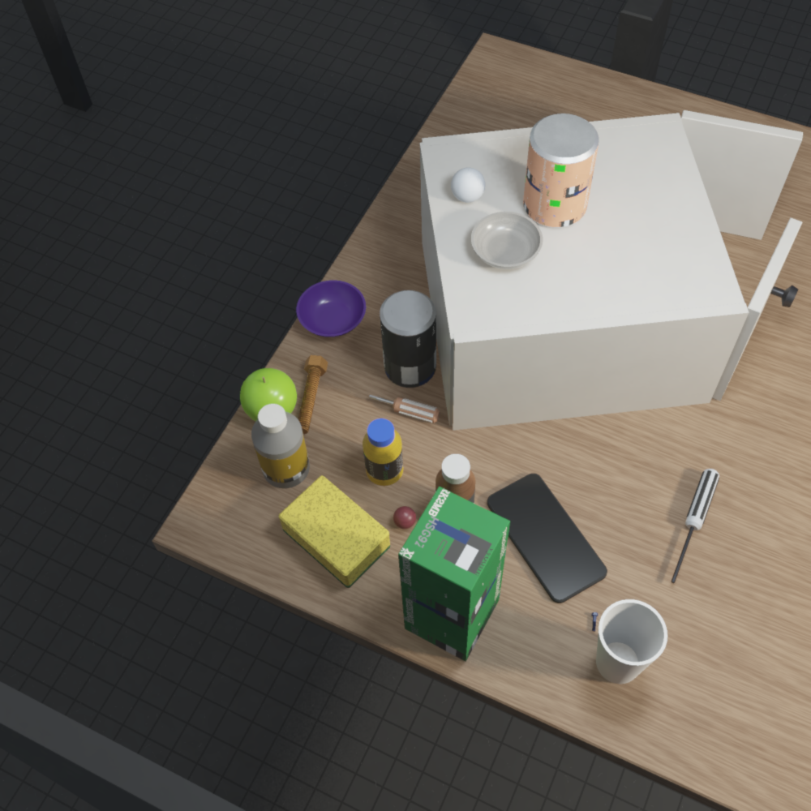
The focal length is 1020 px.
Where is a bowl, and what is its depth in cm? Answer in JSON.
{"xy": [507, 240], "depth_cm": 115.9}
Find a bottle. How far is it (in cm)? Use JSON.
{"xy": [383, 452], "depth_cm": 115.4}
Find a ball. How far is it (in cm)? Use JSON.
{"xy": [468, 185], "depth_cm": 116.3}
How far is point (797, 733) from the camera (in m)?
1.053
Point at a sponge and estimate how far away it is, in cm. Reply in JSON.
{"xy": [335, 531], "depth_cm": 114.2}
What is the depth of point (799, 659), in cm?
109.3
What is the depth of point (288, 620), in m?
2.087
